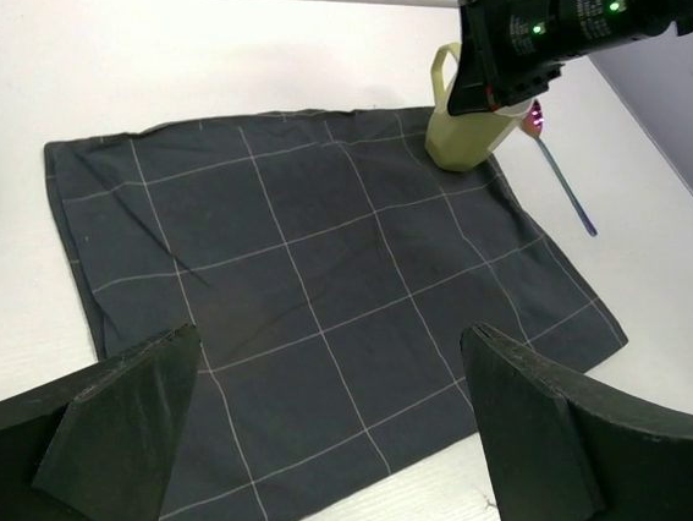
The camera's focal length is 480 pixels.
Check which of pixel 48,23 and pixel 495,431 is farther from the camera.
pixel 48,23
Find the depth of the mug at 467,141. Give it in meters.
0.504 m
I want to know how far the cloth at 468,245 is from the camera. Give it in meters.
0.496 m
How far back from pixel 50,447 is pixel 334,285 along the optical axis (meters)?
0.353 m
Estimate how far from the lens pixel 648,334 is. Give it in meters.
0.522 m
